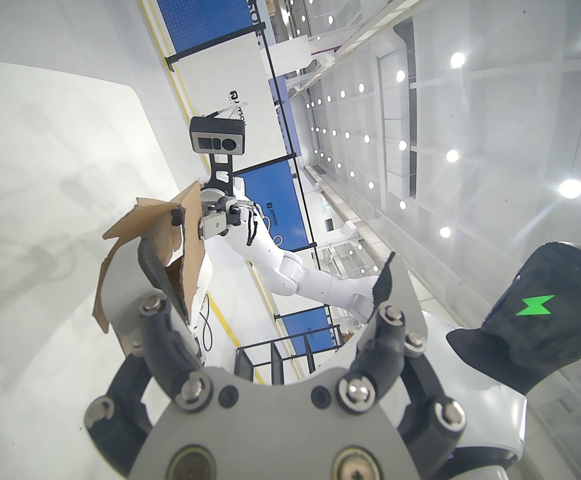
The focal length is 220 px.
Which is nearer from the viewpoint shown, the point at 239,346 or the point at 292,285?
the point at 292,285

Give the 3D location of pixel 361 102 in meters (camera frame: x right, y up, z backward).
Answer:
(2.015, 3.394, -5.106)

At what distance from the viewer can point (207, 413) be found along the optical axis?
52 mm

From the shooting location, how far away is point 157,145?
600mm

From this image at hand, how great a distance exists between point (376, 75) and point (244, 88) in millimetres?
3500

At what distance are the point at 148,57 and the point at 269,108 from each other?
1.315 metres

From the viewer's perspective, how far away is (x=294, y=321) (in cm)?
385.3

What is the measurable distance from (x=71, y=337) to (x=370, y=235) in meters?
6.354

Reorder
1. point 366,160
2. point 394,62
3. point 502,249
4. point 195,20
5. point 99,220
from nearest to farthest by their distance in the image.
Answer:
point 99,220 < point 195,20 < point 502,249 < point 394,62 < point 366,160

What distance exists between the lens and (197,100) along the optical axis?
2.520m

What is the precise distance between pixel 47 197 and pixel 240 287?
269.7 centimetres

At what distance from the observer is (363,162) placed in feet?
19.055

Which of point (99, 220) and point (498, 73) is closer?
point (99, 220)

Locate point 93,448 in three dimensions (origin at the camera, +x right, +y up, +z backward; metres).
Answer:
(-0.236, -0.263, -0.245)

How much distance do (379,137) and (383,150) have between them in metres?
0.289

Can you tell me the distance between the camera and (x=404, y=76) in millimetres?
3790

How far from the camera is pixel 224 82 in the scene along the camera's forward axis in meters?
2.434

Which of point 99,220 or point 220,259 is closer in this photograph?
point 99,220

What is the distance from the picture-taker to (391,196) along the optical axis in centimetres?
520.9

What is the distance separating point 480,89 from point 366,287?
3.910 m

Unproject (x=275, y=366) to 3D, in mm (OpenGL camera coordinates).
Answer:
(-22, -1140, -2006)

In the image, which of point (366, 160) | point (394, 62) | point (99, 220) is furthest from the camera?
point (366, 160)

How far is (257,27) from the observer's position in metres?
2.159
